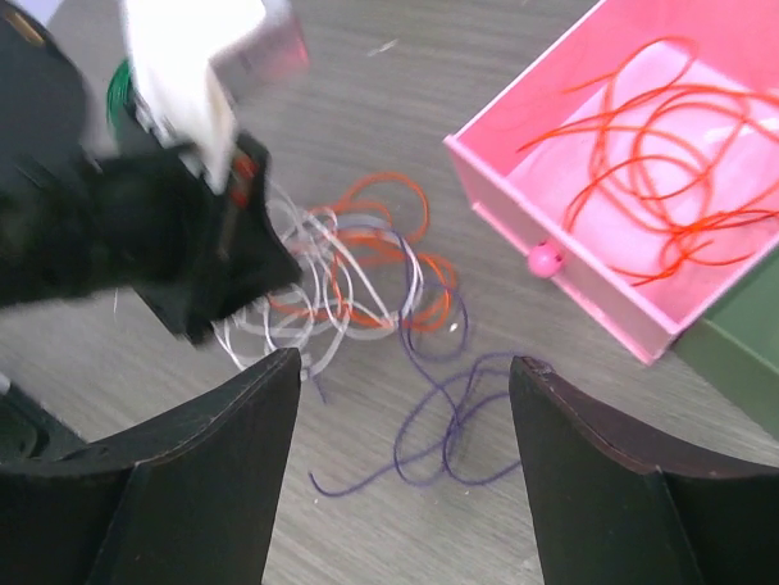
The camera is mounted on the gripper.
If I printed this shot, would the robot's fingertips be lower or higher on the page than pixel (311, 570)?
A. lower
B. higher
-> B. higher
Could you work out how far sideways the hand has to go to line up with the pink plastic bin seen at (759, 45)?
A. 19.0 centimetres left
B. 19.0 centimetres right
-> B. 19.0 centimetres right
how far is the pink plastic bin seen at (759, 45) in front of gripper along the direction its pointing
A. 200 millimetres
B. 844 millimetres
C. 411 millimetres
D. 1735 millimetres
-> A. 200 millimetres
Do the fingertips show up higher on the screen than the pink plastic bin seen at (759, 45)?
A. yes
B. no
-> B. no
